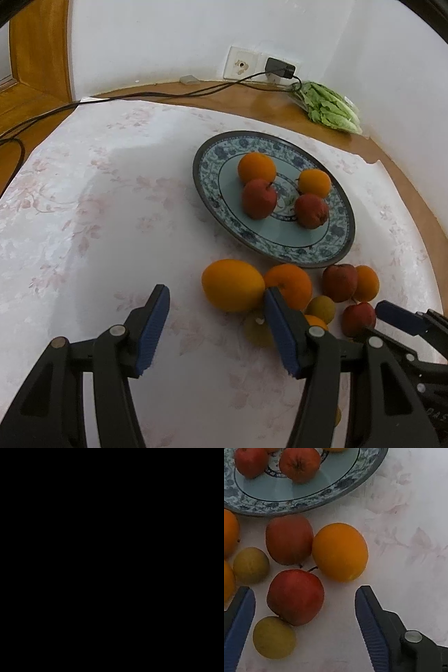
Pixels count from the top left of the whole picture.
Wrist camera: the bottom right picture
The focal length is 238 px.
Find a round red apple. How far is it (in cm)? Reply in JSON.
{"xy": [296, 596], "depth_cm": 11.8}
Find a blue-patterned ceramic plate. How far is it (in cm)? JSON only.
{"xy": [228, 499], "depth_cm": 19.4}
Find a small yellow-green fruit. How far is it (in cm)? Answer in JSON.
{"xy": [274, 636], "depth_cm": 11.7}
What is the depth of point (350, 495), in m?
0.180
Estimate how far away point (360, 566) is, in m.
0.127
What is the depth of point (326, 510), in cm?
17.8
